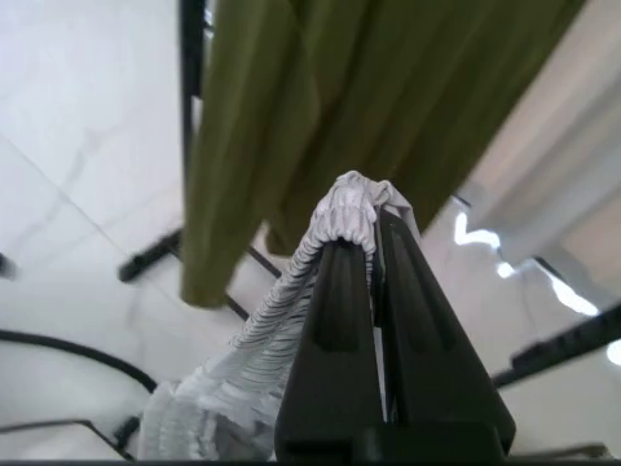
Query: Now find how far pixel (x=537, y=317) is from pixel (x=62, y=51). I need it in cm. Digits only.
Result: 171.5
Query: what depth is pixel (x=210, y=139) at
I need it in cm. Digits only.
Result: 43.2
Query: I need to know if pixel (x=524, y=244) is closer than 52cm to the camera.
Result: no
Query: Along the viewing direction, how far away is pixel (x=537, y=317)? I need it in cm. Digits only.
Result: 123.6
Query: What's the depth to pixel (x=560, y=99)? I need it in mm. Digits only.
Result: 1009
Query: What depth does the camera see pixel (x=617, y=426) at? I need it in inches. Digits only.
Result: 43.6
